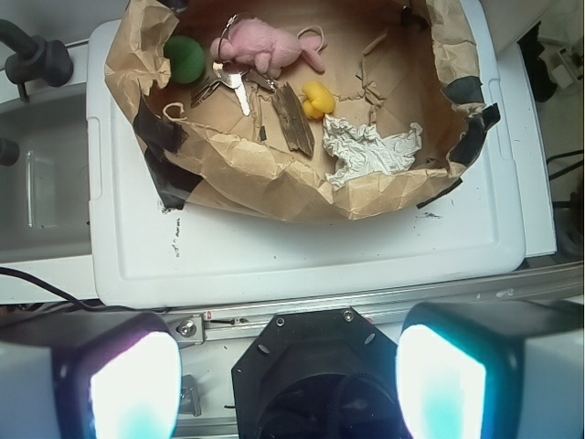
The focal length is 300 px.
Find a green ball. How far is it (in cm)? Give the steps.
Location: (186, 57)
Edges: (180, 36), (190, 83)
Size in pixels = √((190 − 180)² + (83 − 36)²) = 48 px
Physical size ≈ 4.2 cm
Distance from the camera = focal length × physical size ÷ size in pixels = 300 × 4.2 ÷ 48 = 26.2 cm
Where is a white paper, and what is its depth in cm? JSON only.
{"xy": [369, 152], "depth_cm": 25.3}
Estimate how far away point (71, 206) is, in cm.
29.4
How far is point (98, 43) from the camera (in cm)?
29.8
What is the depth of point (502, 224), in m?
0.277
